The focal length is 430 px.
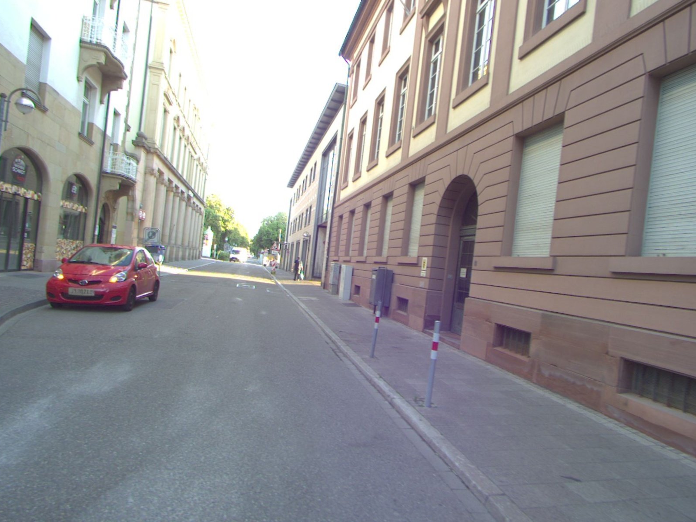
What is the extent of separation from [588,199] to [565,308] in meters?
1.50

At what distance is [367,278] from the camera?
16.6m

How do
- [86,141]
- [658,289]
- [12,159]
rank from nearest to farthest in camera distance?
[658,289]
[12,159]
[86,141]

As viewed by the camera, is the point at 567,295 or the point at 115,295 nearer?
the point at 567,295

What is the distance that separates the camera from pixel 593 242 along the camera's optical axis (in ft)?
19.1

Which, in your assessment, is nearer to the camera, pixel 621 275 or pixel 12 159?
pixel 621 275

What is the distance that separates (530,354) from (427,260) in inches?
184

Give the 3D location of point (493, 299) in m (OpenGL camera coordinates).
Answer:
(2.71, -0.69, -8.00)

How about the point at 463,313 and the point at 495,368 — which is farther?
the point at 463,313

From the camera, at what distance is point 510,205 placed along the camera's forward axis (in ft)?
26.0

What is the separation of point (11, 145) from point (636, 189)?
14751 millimetres

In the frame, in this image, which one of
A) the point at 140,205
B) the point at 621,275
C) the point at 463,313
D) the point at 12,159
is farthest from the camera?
the point at 140,205

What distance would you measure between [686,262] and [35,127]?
53.2ft

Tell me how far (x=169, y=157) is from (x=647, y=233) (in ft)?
111

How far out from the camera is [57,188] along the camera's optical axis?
15.0 metres

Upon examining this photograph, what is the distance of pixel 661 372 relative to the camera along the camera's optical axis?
16.0ft

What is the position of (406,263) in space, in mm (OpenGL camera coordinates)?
(1717, -76, -12503)

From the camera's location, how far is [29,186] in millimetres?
14275

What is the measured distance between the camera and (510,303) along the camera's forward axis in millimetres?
7469

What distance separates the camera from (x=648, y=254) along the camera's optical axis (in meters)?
5.27

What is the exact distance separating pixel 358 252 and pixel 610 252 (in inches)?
521

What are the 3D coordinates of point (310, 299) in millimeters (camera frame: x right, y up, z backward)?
(-1621, -1597, -18689)

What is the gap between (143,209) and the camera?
90.6 ft
